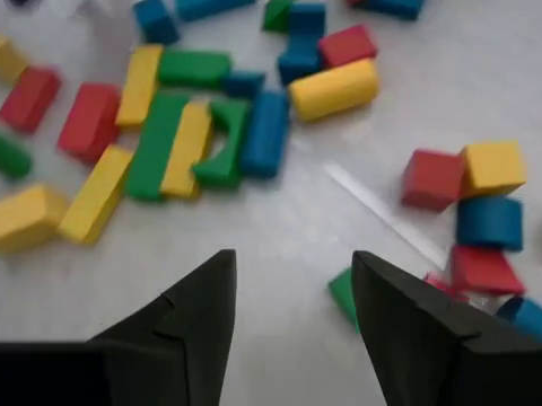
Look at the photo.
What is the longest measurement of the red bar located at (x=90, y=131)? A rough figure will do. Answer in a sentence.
I make the red bar located at (x=90, y=131) about 0.07 meters.

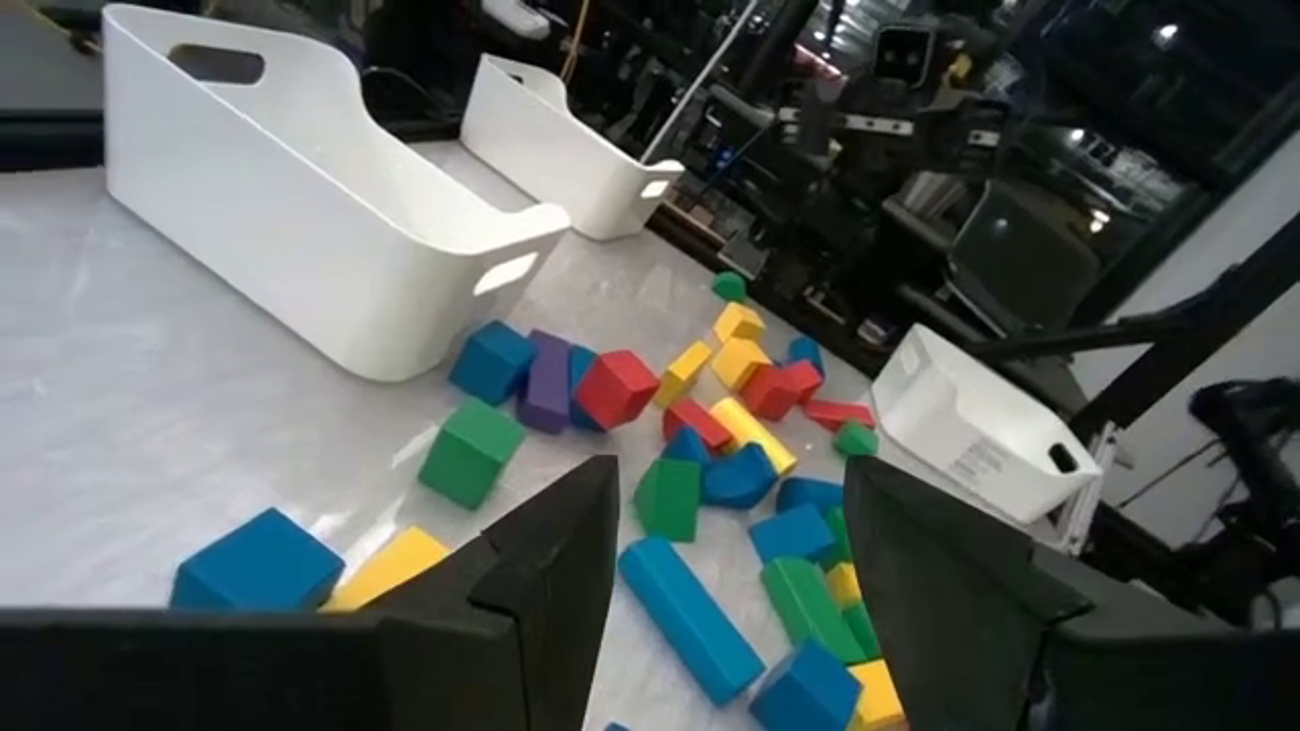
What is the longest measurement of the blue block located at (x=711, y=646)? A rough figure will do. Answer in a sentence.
I make the blue block located at (x=711, y=646) about 0.08 meters.

